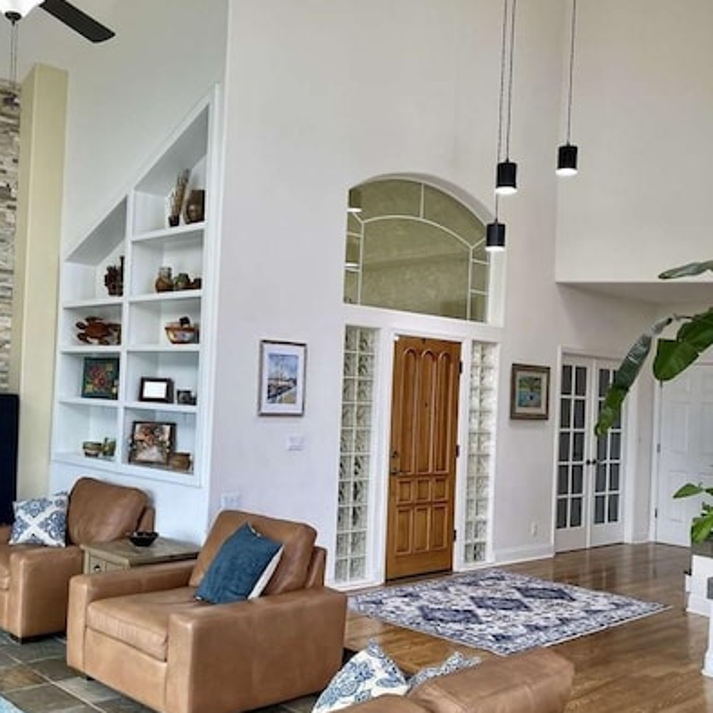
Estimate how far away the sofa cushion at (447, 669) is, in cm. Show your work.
Opposite edges: (408, 684), (479, 656)
Physical span ≈ 21.8 cm
Apparent span = √((479 - 408)² + (684 - 656)²) = 76 px
Focal length ≈ 860 px
Distance from the camera = focal length · physical span / apparent span = 860 · 21.8 / 76 = 246.7 cm
